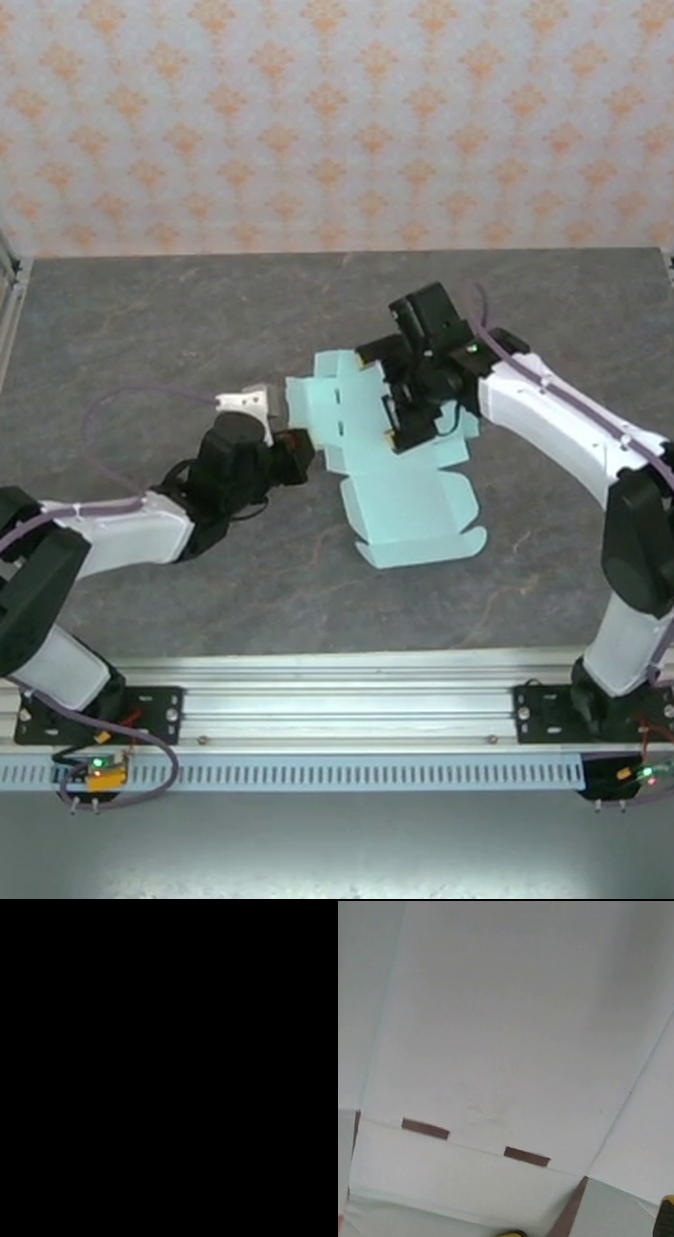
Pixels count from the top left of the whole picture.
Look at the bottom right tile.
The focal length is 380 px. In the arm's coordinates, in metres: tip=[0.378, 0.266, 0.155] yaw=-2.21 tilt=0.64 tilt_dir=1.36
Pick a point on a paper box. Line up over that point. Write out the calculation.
Paper box: at (532, 1005)
Spot straight below the gripper: (636, 994)
Gap right in the image ≈ -0.029 m
Gap up in the image ≈ 0.010 m (measured in the arm's xy plane; from this camera angle, the point appears below the landing spot)
Image right, in the arm's axes = (cos(yaw), sin(yaw)) = (cos(-2.21), sin(-2.21)) = (-0.597, -0.803)
Image up, in the arm's axes = (-sin(yaw), cos(yaw)) = (0.803, -0.597)
Move = gap right × image right + gap up × image up = -0.029 × (-0.597, -0.803) + 0.010 × (0.803, -0.597) = (0.025, 0.017) m
Target = tip + move = (0.378, 0.266) + (0.025, 0.017) = (0.403, 0.283) m
Distance to move = √(0.025² + 0.017²) = 0.030 m
Already lined up (within 0.02 m)? 0.030 ≥ 0.02, so no
